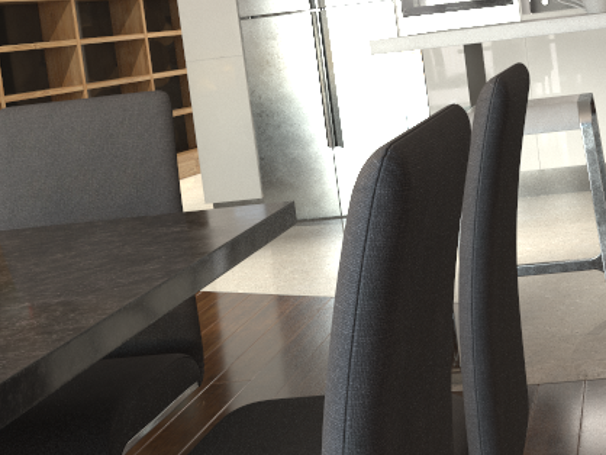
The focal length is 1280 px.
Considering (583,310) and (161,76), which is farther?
(161,76)

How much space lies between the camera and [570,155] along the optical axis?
22.3 feet

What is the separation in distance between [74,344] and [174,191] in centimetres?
117

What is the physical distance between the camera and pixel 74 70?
9.22 m

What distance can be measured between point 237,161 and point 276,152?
9.0 inches

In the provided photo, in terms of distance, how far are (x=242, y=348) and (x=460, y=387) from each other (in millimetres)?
1075

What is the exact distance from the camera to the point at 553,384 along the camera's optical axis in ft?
11.5

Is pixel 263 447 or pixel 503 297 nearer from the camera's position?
pixel 503 297

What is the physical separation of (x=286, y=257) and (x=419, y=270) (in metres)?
5.25

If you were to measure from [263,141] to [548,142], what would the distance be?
1597 millimetres

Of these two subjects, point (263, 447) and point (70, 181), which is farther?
point (70, 181)

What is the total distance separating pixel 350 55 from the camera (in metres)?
6.99

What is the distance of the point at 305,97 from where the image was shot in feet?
23.3

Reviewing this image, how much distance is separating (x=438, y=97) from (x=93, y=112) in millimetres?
4509

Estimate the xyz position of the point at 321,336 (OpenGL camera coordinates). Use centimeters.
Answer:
(7, -37, -448)

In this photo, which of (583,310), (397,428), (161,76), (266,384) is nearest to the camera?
(397,428)

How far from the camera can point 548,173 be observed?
22.6 feet

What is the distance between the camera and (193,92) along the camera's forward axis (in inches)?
286

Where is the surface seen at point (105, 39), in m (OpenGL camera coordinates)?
(-1.42, 1.37, -9.49)

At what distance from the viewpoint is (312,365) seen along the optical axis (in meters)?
4.12

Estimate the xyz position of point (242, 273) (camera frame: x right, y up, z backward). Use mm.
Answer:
(-262, -200, -5893)

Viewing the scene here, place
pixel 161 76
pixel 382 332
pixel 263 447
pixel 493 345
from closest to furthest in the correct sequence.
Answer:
pixel 382 332, pixel 493 345, pixel 263 447, pixel 161 76

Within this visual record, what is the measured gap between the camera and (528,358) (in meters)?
3.80
